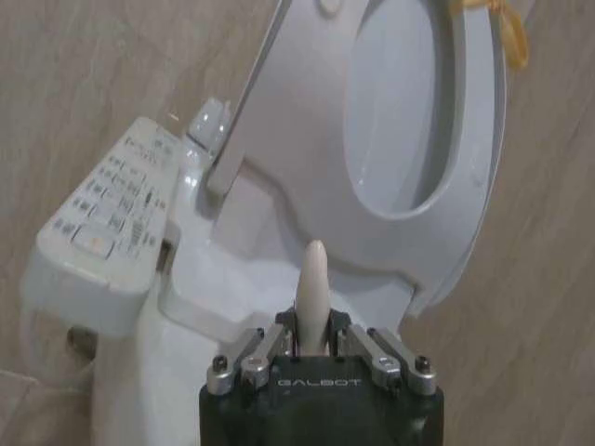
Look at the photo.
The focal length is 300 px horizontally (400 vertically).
Input: Estimate the distance from the camera to the spot at x=139, y=209. Roughly is fine. Don't use digits.
Output: twenty-four centimetres
Input: Give the depth of the spot at x=87, y=361 relative to the camera. Roughly is fine. Don't use digits.
Output: sixty-five centimetres
Input: Determine whether the spot at x=549, y=377 or the spot at x=297, y=168 is closer to the camera.
Output: the spot at x=297, y=168
Input: Say the depth of the spot at x=535, y=301. Roughly is fine. Don't use digits.
Output: sixty-three centimetres
Input: Identify the one closer to the camera: the spot at x=68, y=240 or the spot at x=325, y=108.
Output: the spot at x=68, y=240
